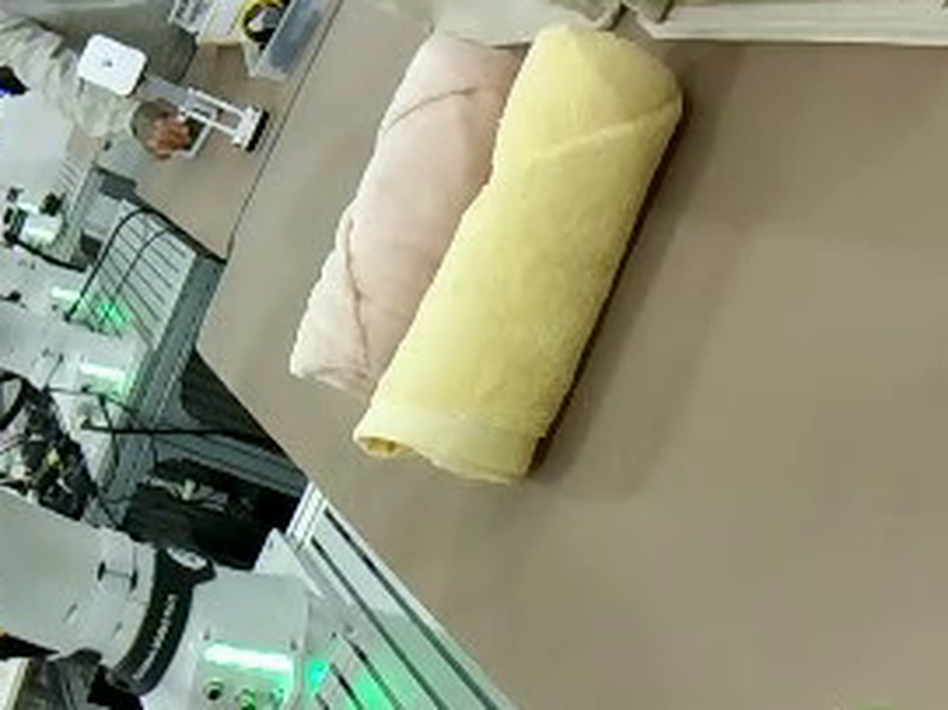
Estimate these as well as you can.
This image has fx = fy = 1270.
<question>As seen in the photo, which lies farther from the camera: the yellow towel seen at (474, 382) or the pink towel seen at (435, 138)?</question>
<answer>the pink towel</answer>
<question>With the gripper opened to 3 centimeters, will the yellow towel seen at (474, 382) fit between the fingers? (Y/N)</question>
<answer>N</answer>
